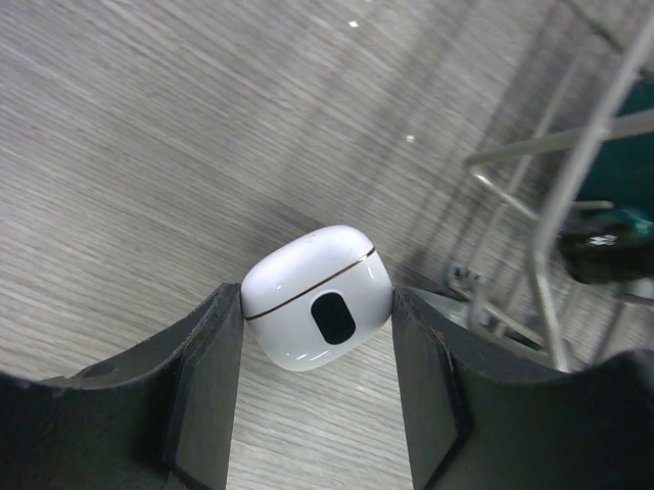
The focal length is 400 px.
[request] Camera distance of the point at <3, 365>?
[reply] 14.5 centimetres
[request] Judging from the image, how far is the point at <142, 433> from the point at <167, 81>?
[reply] 13.4 centimetres
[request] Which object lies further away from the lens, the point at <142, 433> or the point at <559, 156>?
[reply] The point at <559, 156>
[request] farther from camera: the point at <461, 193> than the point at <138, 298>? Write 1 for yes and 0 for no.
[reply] 1
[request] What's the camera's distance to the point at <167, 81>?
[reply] 15.3 centimetres
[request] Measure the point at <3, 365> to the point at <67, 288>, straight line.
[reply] 3.5 centimetres
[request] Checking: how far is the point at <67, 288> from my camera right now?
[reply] 14.9 centimetres
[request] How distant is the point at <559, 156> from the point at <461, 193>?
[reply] 6.3 centimetres
